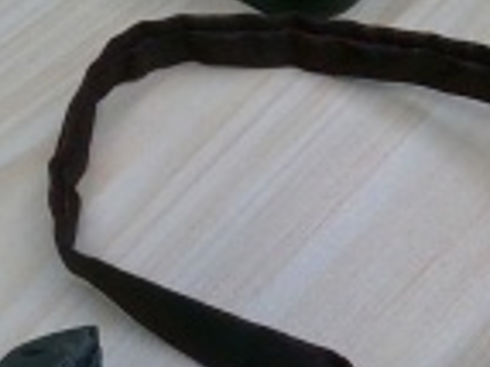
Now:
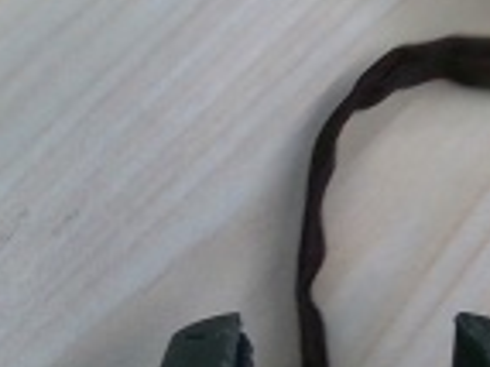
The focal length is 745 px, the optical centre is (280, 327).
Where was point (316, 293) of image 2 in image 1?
[81, 190]
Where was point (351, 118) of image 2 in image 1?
[117, 87]
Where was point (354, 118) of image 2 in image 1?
[121, 87]
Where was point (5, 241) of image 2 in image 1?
out of view
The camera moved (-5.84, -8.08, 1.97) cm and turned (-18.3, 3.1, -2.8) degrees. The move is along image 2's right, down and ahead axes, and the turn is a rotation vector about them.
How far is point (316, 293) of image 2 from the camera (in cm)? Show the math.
In image 1: (81, 190)
Lens distortion: small
Without the rotation = (81, 190) rotated by (18.3, -3.1, 2.8) degrees = (23, -99)
Shift in y = -99 − 293 = -392 px
Pixels from centre = -99 − 327 = -426 px
Depth = (focal length × move down − pixels from centre × move ahead) / shift = (745 × (-8.08) − (-426) × 1.97) / (-392) = (-6019.6 − (-839.22)) / (-392) = -5180.38 / (-392) = 13.2 cm
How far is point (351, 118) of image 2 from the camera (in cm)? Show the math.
In image 1: (117, 87)
Lens distortion: small
Without the rotation = (117, 87) rotated by (18.3, -3.1, 2.8) degrees = (61, -235)
Shift in y = -235 − 118 = -353 px
Pixels from centre = -235 − 327 = -562 px
Depth = (focal length × move down − pixels from centre × move ahead) / shift = (745 × (-8.08) − (-562) × 1.97) / (-353) = (-6019.6 − (-1107.14)) / (-353) = -4912.46 / (-353) = 13.9 cm
